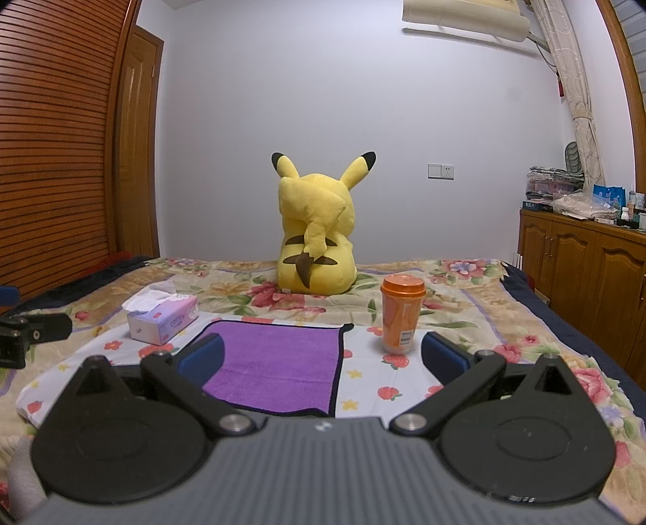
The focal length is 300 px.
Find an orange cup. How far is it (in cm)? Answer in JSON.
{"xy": [404, 292], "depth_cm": 48.8}
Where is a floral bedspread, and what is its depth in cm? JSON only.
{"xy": [467, 305], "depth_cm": 77.1}
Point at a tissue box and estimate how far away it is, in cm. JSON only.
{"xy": [153, 327], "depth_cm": 50.3}
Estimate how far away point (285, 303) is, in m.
0.818
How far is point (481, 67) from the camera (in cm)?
148.5
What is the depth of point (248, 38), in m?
1.595
